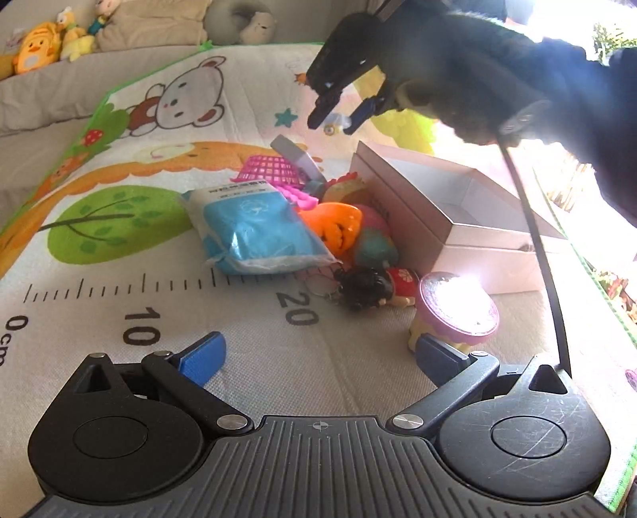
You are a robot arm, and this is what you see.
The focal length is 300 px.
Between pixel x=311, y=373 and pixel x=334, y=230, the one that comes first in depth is pixel x=311, y=373.
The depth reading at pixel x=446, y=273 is 180 mm.
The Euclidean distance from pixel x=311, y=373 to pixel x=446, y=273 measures 104 mm.
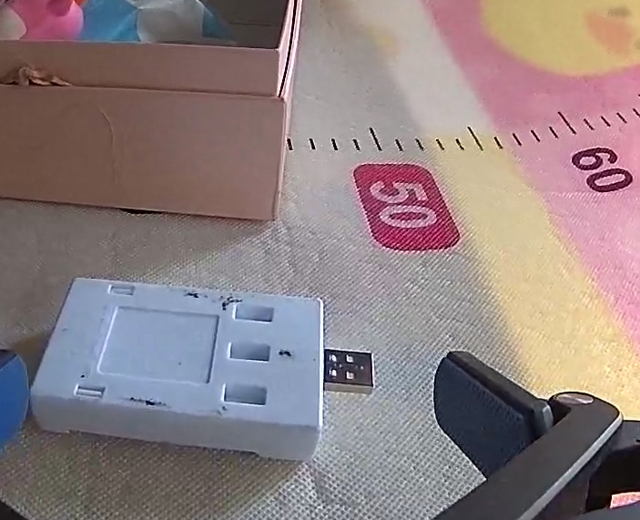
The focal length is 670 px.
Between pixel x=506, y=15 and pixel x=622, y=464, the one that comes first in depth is pixel x=622, y=464.
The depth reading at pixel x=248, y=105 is 221 mm.
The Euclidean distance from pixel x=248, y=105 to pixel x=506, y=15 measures 239 mm.
